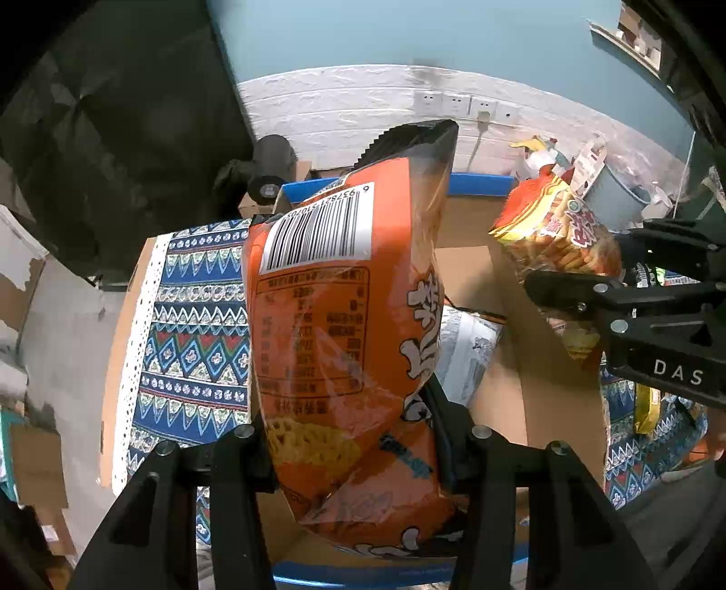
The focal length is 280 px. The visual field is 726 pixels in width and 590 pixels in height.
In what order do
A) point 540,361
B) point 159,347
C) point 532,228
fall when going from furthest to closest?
point 159,347 > point 540,361 > point 532,228

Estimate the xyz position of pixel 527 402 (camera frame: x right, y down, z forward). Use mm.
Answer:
(162, 94, 224)

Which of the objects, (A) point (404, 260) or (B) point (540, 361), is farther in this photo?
(B) point (540, 361)

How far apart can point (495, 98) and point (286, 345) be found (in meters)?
0.907

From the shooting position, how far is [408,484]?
6.8 cm

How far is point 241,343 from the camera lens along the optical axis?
11.62 inches

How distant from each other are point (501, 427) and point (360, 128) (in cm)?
84.8

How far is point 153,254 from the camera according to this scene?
0.338 meters

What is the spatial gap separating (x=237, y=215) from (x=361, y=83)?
52.7cm

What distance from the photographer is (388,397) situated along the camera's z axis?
0.227 ft

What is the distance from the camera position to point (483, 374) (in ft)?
0.675

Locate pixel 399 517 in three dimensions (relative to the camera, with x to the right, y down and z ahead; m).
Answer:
(0.011, 0.062, 0.064)

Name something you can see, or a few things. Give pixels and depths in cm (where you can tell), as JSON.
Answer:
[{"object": "large orange snack bag", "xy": [345, 318], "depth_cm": 6.5}, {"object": "blue patterned cloth", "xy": [195, 318], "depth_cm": 30.6}, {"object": "grey bucket", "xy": [613, 195]}, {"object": "white printed packet", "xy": [468, 350], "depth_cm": 20.8}]

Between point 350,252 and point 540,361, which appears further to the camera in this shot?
point 540,361

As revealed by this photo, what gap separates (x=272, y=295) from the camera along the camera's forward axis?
0.225 feet

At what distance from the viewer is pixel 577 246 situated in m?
0.093

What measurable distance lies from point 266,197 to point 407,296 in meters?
0.751

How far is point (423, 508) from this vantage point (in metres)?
0.065
